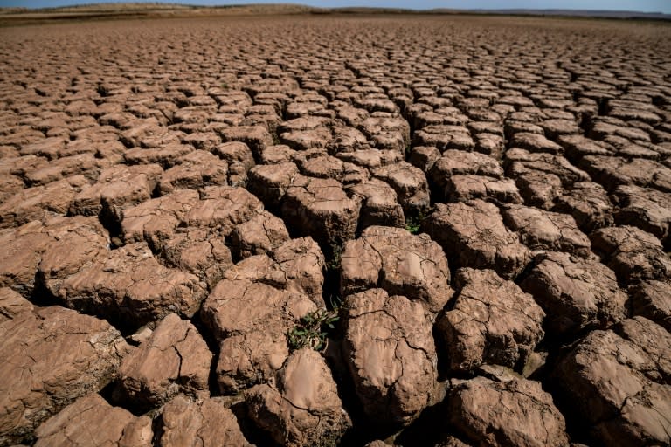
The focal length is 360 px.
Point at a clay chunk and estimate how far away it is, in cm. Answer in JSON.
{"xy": [390, 355], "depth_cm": 66.5}
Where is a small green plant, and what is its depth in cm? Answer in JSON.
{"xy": [312, 330], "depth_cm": 74.7}
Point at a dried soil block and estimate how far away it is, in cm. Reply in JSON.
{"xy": [132, 287], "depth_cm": 77.4}
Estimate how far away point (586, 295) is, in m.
0.753
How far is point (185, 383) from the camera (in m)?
0.659
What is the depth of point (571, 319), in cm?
74.4
